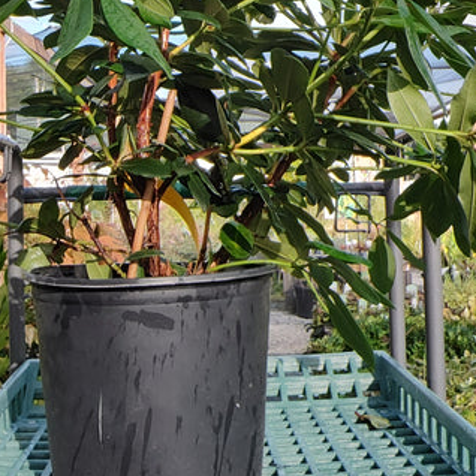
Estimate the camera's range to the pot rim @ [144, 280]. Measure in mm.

It's 1030 mm away.

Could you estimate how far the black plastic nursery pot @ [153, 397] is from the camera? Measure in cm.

Looks like 105 cm.

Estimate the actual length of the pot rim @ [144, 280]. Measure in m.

I'd say 0.28 m.

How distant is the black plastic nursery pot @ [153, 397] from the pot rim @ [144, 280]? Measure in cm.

Close to 12 cm.

